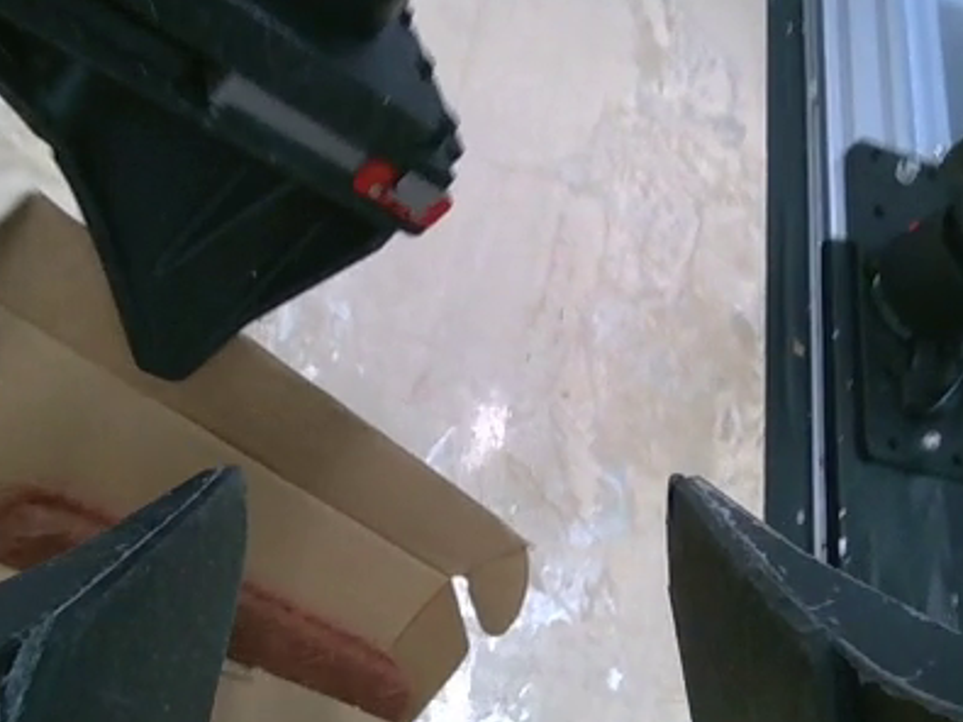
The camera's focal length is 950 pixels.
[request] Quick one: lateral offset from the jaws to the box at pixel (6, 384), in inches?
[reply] 4.2 in to the left.
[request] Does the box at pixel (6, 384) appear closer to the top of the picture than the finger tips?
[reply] Yes.
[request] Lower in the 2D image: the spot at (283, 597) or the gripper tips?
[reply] The spot at (283, 597).
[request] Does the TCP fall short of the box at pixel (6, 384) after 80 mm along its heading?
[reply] No.
